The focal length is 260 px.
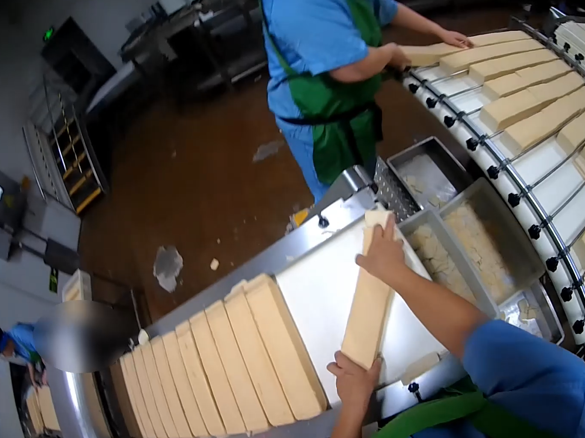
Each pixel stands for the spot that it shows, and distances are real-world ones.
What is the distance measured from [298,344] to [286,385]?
114 mm

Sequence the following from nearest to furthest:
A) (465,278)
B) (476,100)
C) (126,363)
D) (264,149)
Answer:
(476,100), (126,363), (465,278), (264,149)

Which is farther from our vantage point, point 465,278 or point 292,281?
point 465,278

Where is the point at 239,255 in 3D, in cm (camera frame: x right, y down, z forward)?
(-41.0, 28.5, 199.1)

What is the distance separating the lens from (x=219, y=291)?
0.792m

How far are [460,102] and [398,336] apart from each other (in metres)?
0.701

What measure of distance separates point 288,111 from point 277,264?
0.453 meters

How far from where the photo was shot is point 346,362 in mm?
500

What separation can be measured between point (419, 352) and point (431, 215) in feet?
2.879

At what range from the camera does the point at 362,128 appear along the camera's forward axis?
82.5 centimetres

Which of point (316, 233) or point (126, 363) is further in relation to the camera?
point (126, 363)

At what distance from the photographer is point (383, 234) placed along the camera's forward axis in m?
0.550

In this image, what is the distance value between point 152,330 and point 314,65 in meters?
1.064

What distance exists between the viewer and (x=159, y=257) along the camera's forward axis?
2.266m

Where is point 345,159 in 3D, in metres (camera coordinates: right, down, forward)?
(0.181, -0.207, 0.882)

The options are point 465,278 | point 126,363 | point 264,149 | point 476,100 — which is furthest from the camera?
point 264,149

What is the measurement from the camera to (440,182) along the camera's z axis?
1.542 m

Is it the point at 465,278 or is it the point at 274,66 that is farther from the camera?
the point at 465,278

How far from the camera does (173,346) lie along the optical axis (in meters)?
0.744

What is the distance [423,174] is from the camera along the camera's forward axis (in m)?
1.608

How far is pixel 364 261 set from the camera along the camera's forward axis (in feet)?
1.797

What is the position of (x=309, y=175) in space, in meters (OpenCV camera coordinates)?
(0.064, -0.164, 0.981)

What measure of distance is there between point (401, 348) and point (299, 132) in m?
0.702
